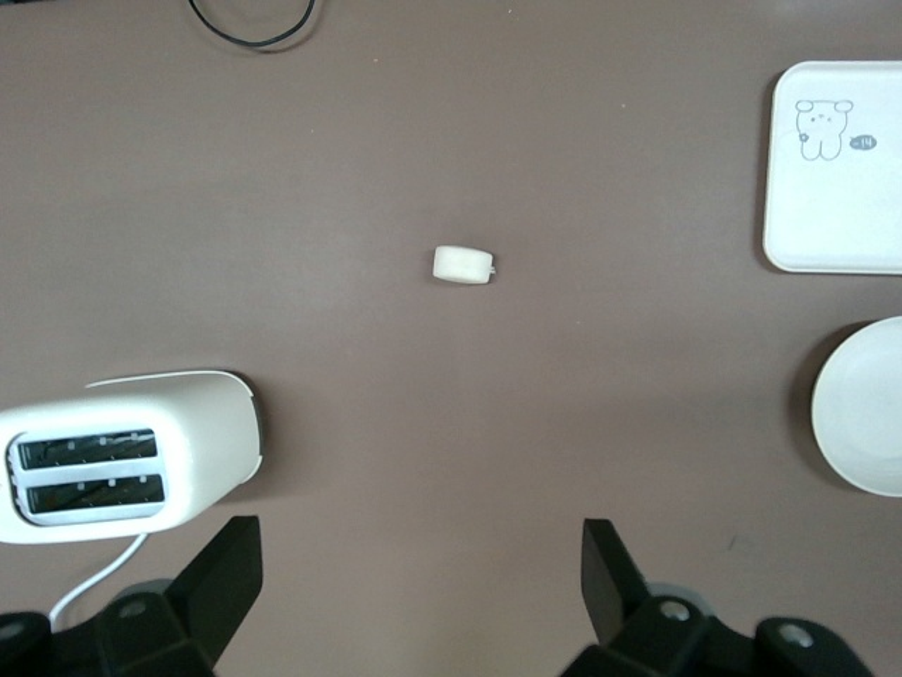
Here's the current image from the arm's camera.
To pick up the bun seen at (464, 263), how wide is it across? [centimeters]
3.9
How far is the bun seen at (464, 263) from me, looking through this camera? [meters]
0.586
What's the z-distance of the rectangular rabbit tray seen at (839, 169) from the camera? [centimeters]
58.9
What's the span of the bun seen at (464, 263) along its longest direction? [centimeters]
6.7
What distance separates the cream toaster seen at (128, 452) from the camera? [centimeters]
51.5
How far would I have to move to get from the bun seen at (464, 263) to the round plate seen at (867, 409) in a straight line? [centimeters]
48.3
